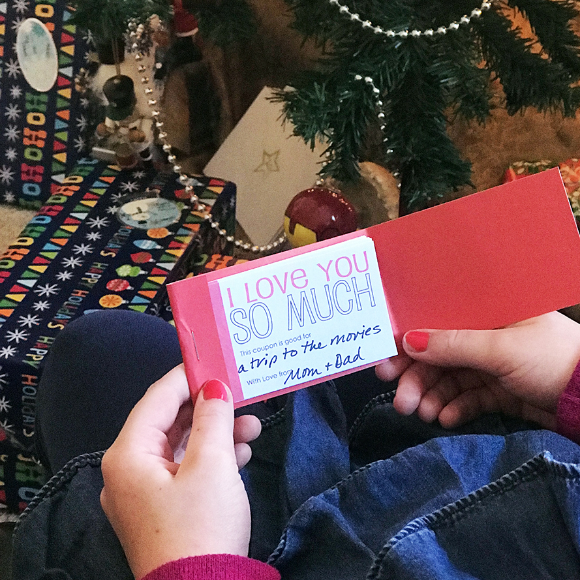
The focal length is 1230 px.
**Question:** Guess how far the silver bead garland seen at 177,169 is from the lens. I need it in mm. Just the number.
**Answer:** 1041

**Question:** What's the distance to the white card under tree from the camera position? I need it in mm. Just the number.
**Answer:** 1148

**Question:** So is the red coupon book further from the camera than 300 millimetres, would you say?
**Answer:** yes

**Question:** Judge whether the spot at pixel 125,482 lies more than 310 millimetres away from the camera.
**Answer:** yes

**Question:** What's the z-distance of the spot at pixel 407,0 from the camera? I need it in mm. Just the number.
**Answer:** 854

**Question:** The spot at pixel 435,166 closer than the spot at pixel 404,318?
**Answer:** no

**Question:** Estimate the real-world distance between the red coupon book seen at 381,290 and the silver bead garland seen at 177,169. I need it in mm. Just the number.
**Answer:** 438

